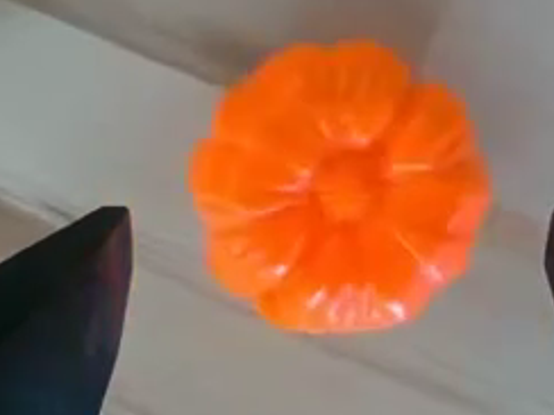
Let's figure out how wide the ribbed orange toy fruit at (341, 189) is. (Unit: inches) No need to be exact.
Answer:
2 inches
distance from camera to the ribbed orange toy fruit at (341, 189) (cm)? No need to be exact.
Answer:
12 centimeters
